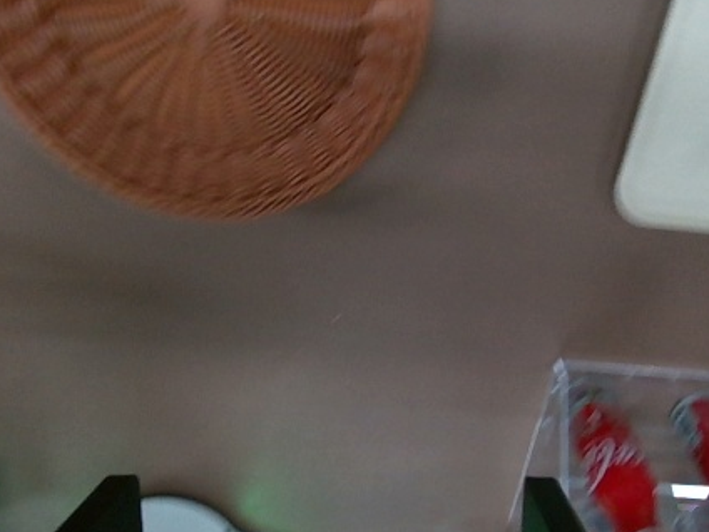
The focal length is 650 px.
In this picture, how far from the camera is the spot at (x=428, y=166)? Somewhere near 50.0 centimetres.
Can you estimate how far the spot at (x=231, y=129) is from the spot at (x=137, y=323)? About 21.1 centimetres apart.
The spot at (x=231, y=129) or the spot at (x=156, y=459): which one is nearer the camera? The spot at (x=231, y=129) sits closer.
In terms of distance from the camera, does the spot at (x=708, y=383) exceed the spot at (x=2, y=491)? (Y/N) N.
How much is the distance from the spot at (x=708, y=383) to the spot at (x=2, y=491)? Around 72.7 centimetres, point to point.
How far do you reckon the spot at (x=156, y=459) is from the spot at (x=253, y=419)? About 11.9 centimetres.
distance camera the spot at (x=137, y=323) Maybe 58.8 centimetres.
